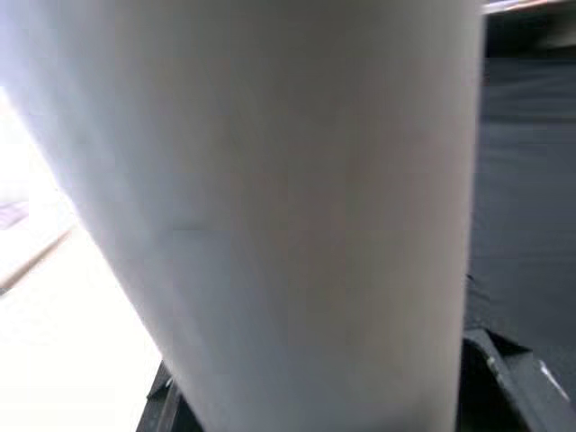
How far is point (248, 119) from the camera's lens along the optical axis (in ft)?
0.145

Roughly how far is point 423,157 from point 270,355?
0.038 m

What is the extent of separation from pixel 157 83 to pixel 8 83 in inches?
0.88

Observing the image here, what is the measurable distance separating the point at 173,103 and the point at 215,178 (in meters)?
0.010

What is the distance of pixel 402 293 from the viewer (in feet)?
0.186

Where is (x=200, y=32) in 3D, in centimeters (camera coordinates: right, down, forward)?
(-1.0, -2.0, 4.0)

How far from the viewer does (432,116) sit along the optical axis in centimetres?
4.9

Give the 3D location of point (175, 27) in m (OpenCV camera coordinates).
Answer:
(-0.013, -0.020, 0.040)

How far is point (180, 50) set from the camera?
41 mm

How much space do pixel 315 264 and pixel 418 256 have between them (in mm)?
17

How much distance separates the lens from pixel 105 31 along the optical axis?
0.136ft

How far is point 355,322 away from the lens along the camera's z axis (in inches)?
2.23

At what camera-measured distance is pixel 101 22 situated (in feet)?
0.135

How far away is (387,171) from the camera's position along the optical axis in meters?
0.048

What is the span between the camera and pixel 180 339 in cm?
6.0

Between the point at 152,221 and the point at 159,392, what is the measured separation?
0.037m

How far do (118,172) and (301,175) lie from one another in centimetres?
2.5

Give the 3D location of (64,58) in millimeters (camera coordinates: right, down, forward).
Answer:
(-28, -19, 44)
